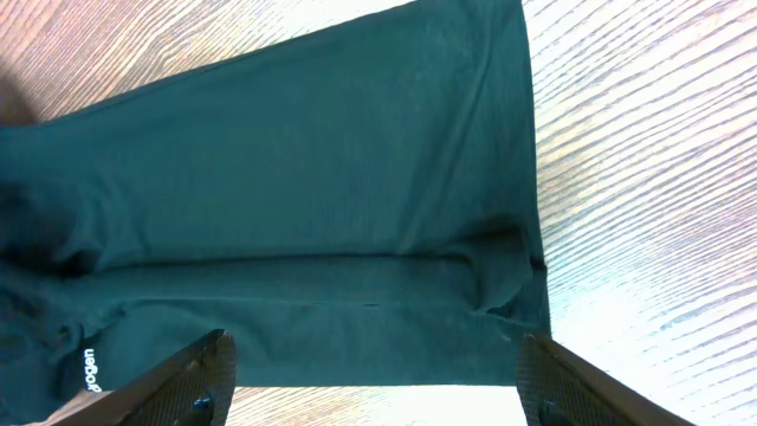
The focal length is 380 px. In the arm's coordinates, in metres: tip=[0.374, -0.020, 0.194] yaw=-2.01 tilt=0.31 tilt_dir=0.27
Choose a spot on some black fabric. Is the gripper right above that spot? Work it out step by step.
Black fabric: pixel (282, 200)
Where the gripper would land: (431, 206)
Error right in the image: about -0.121 m
Error up in the image: about -0.001 m
Image right, in the arm's axes = (cos(yaw), sin(yaw)) = (cos(-2.01), sin(-2.01)) = (-0.425, -0.905)
Image up, in the arm's axes = (-sin(yaw), cos(yaw)) = (0.905, -0.425)
Move = error right * image right + error up * image up = -0.121 * (-0.425, -0.905) + (-0.001) * (0.905, -0.425) = (0.051, 0.110) m
New position = tip + move = (0.374, -0.020) + (0.051, 0.110) = (0.425, 0.090) m
Length of the move = sqrt(0.051^2 + 0.110^2) = 0.121 m
Lined up (within 0.02 m)? 0.121 >= 0.02, so no
